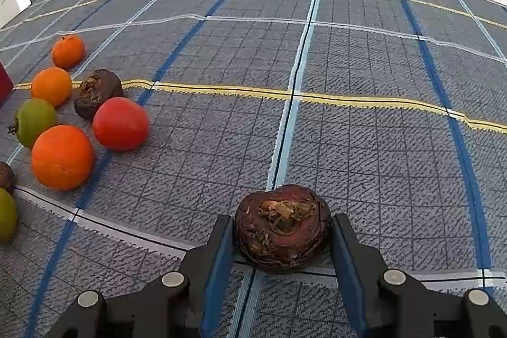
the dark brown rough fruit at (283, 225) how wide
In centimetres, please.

approx. 3.6 cm

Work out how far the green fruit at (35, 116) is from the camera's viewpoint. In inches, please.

approx. 5.7 in

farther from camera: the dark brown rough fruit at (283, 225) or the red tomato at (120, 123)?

the red tomato

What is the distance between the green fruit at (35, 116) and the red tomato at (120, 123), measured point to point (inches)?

approx. 3.1 in

